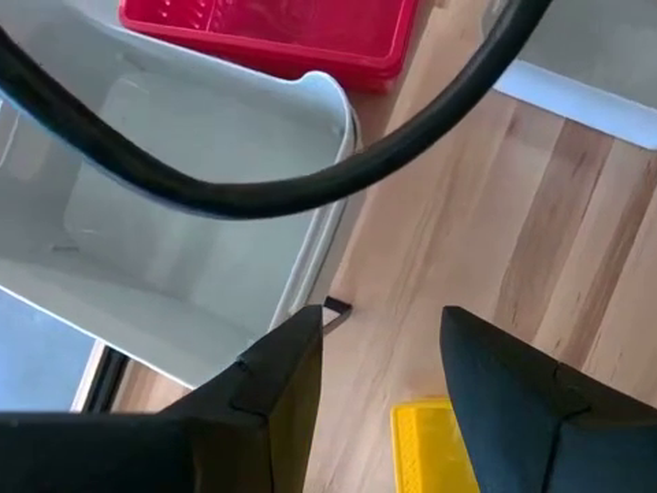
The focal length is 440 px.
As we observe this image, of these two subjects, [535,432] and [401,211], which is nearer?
[535,432]

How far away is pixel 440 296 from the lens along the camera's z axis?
39.9cm

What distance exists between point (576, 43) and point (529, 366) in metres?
0.410

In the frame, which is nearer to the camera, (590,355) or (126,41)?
(126,41)

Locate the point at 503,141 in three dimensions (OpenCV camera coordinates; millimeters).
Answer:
(157, -94, 391)

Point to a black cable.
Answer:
(251, 200)

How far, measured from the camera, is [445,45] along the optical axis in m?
0.408

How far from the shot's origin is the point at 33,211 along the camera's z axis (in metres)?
0.280

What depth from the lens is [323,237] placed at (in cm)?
19.6

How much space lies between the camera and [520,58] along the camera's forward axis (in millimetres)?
390

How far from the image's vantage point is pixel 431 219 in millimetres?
404

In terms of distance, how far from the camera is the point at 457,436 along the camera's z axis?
15.15 inches

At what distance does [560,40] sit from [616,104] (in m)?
0.106

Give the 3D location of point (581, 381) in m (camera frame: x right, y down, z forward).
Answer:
(0.040, 0.021, 0.067)

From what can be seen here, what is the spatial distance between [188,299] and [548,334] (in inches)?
11.64

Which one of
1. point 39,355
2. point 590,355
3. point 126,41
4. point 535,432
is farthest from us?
point 39,355

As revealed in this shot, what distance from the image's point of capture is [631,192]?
0.361 metres
